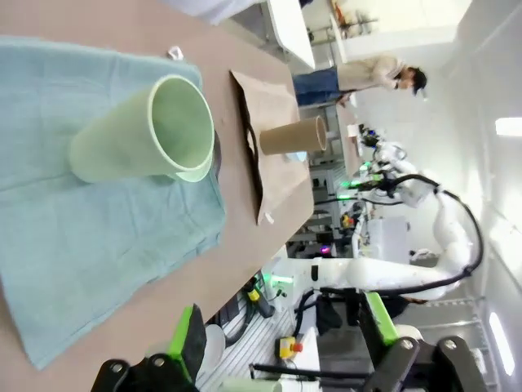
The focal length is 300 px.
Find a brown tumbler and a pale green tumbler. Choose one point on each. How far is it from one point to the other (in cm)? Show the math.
Brown tumbler: pixel (305, 135), depth ≈ 69.8 cm
Pale green tumbler: pixel (160, 110), depth ≈ 28.2 cm
Gap in the image plane ≈ 22.0 cm
Depth gap = 69.8 - 28.2 = 41.6 cm
Straight-line distance = sqrt(gap in the image plane^2 + depth gap^2) = sqrt(22.0^2 + 41.6^2) = 47.1 cm
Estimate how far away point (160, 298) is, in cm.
41.4
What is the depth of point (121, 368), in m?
0.080
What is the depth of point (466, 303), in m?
3.906
